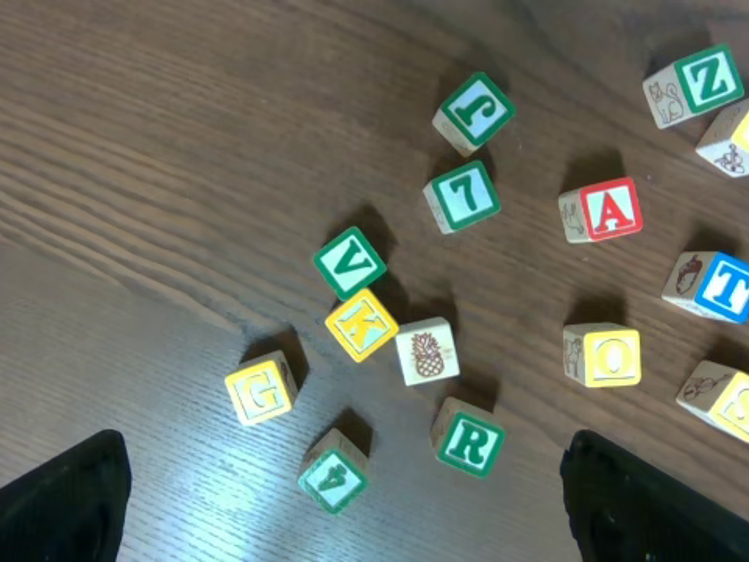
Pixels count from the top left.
How far ahead, along the approach direction, is the block at (721, 395) from the gripper fingers?
14.6 cm
In this image, is the yellow cube at (361, 325) less than 13 cm from the tips of the fingers? Return a boolean.
False
how far the pineapple drawing at (429, 366) from gripper fingers
18.7 cm
Am I, at my fingertips, closer than 10 cm to the red-edged cube at (599, 208)? Return a boolean.
False
